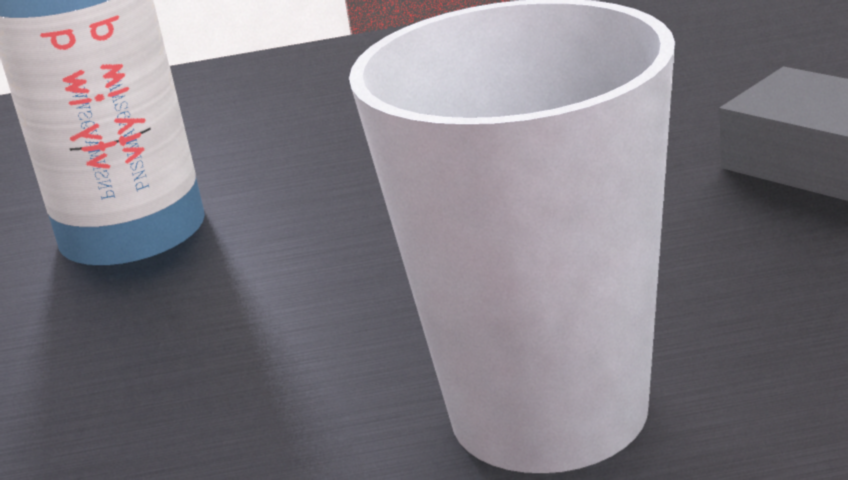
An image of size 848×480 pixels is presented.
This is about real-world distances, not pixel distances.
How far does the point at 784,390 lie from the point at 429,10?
1576 mm

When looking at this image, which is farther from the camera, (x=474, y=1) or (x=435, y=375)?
(x=474, y=1)

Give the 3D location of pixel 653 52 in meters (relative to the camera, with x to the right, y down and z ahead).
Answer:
(0.052, -0.043, 0.305)

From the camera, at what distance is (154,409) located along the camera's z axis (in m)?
0.373

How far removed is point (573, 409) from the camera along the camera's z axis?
315 millimetres

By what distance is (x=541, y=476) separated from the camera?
325 millimetres

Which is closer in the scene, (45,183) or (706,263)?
(706,263)

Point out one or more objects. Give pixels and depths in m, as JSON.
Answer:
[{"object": "cup", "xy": [528, 215], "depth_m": 0.282}]

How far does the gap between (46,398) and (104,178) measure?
8.4 centimetres

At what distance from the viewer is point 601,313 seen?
0.991 feet

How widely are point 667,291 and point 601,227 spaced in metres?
0.109

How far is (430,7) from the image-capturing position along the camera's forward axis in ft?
6.142

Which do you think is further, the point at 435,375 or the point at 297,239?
the point at 297,239

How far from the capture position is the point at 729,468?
0.319 m

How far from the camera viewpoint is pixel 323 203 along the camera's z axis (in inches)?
18.57

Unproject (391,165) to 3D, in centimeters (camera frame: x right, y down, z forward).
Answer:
(-0.7, -1.6, 29.2)

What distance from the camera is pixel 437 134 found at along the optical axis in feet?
0.904

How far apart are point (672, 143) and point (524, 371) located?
19.2cm
